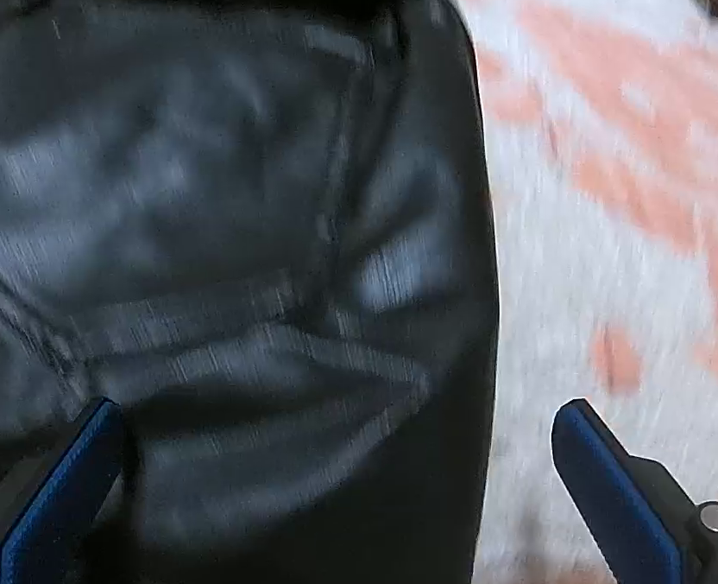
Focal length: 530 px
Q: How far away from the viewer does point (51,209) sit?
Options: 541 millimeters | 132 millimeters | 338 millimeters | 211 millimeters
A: 132 millimeters
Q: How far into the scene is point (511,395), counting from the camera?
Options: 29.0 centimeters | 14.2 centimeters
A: 14.2 centimeters
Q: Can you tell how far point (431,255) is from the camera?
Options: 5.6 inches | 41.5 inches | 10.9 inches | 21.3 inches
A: 5.6 inches
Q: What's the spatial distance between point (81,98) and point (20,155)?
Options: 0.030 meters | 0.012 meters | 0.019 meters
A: 0.030 meters
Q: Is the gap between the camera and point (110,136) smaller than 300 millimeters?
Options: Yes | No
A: Yes
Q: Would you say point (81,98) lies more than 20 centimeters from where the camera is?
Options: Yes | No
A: No
